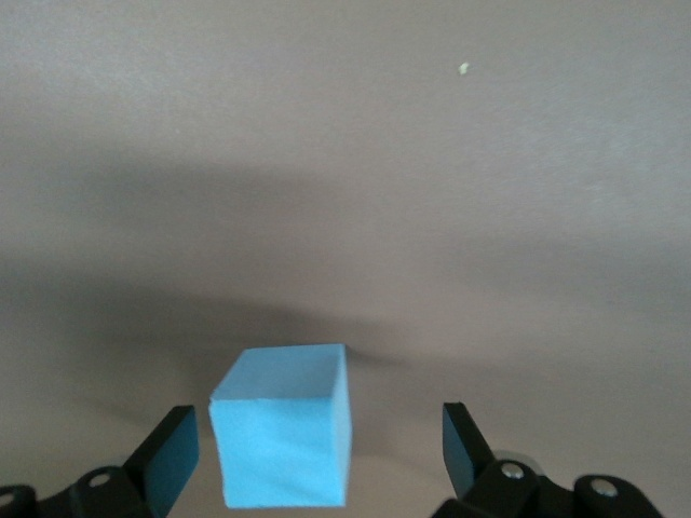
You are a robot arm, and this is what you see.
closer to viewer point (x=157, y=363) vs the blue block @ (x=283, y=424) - The blue block @ (x=283, y=424)
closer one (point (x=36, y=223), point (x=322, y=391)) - Point (x=322, y=391)
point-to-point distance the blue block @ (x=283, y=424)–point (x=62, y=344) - 17 centimeters
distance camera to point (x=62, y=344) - 26 centimeters
